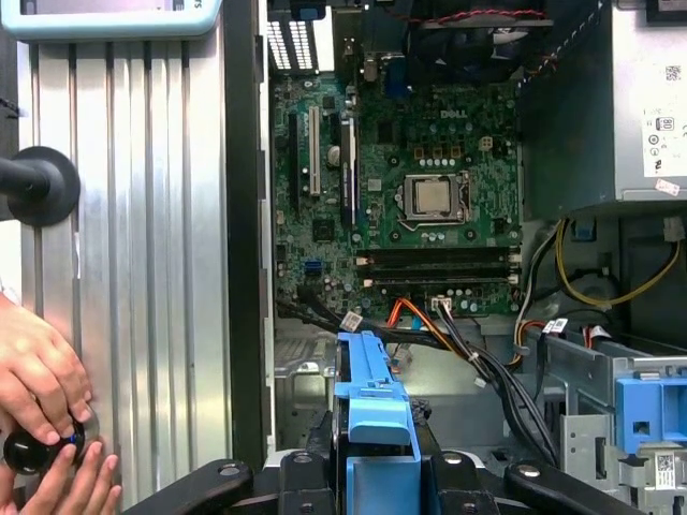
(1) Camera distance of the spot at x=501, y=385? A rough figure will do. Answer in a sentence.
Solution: The camera is 354 millimeters from the spot at x=501, y=385.
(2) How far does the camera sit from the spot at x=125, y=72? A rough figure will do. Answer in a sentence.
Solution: The depth is 441 millimeters.
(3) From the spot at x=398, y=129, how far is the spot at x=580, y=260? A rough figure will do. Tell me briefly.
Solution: Somewhere around 228 millimeters.
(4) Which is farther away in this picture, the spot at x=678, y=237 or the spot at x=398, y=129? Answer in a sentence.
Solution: The spot at x=398, y=129 is deeper.
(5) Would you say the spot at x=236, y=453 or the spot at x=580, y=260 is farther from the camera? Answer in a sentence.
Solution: The spot at x=580, y=260 lies farther out.
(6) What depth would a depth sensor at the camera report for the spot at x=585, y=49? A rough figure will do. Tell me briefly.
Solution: Roughly 315 millimeters.
